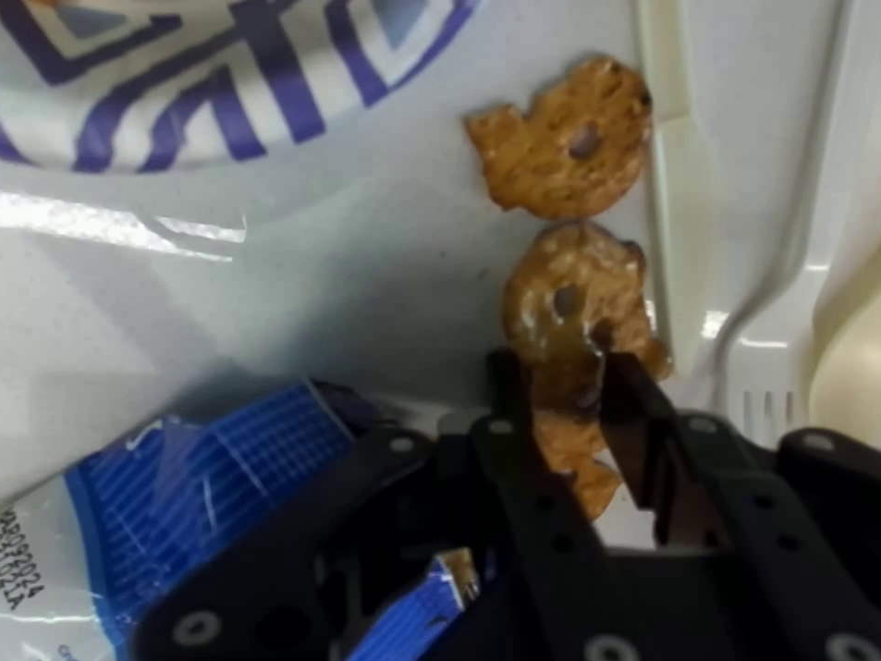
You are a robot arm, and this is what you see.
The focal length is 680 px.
<question>Can the hand, opened 2 cm, get around the cookie seen at x=565, y=153?
Options: Yes | No</question>
<answer>No</answer>
<question>Tell me how far into the scene the cookie seen at x=565, y=153 sits, measured from the camera.
Options: 9.8 cm | 15.6 cm | 24.6 cm | 6.2 cm</question>
<answer>15.6 cm</answer>
